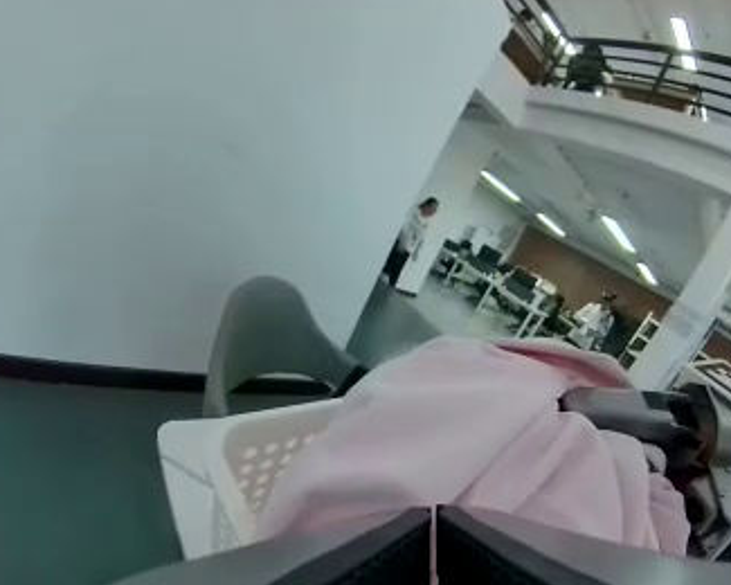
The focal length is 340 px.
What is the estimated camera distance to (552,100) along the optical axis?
284.1 centimetres

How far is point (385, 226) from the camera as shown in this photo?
1.54m

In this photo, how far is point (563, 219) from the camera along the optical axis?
16.089ft

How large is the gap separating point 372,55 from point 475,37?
499 millimetres

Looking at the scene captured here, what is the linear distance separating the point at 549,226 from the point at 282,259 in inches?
204.98

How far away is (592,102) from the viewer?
8.146 ft

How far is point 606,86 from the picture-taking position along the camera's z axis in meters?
2.72

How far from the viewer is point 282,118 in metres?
1.16

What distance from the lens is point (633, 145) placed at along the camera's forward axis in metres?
2.19

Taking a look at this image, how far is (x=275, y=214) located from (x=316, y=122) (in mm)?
371

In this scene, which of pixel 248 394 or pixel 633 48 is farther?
pixel 633 48

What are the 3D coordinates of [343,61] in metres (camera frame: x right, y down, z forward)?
(-0.106, -0.825, 1.136)

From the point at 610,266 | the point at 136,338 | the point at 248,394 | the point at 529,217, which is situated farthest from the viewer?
the point at 529,217

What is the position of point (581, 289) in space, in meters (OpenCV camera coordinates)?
(3.380, -0.125, 4.689)

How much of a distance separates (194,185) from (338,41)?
0.69 metres

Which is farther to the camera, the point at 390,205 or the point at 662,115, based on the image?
the point at 662,115

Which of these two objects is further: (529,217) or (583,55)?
(529,217)

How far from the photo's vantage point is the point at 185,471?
14.36 inches

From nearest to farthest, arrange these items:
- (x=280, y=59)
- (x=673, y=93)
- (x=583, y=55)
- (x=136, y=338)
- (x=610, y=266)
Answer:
1. (x=280, y=59)
2. (x=136, y=338)
3. (x=673, y=93)
4. (x=583, y=55)
5. (x=610, y=266)

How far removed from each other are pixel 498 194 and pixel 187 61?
215.52 inches

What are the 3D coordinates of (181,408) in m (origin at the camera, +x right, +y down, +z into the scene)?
(-0.819, 0.480, 1.389)

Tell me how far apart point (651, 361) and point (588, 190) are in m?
3.19

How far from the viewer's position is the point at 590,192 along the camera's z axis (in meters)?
4.03
